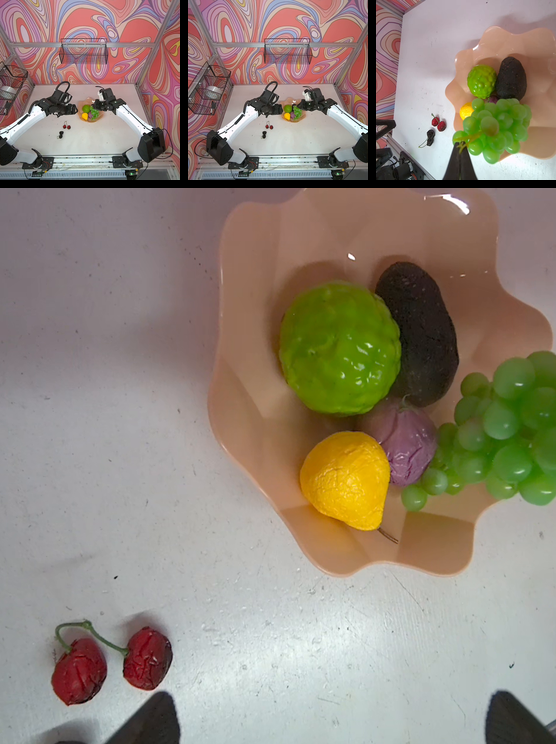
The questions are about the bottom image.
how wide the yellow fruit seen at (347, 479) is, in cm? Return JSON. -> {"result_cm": 5.4}
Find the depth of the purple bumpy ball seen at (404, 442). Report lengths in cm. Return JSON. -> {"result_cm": 25.4}
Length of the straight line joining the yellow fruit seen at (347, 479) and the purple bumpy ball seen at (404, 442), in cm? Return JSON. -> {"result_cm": 5.2}
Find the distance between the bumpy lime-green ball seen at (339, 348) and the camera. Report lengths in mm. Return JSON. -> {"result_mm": 220}
